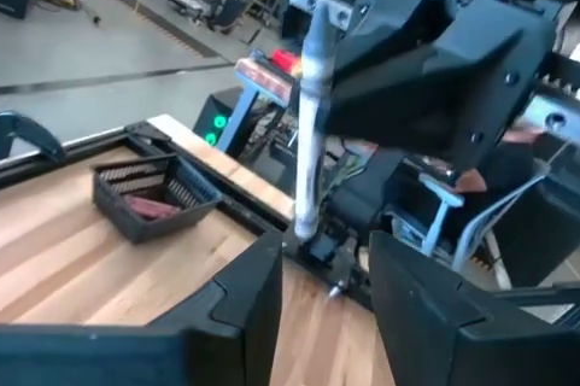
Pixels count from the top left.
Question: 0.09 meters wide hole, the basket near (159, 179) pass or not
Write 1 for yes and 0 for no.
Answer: 0

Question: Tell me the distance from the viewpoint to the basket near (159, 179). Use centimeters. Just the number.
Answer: 59.8

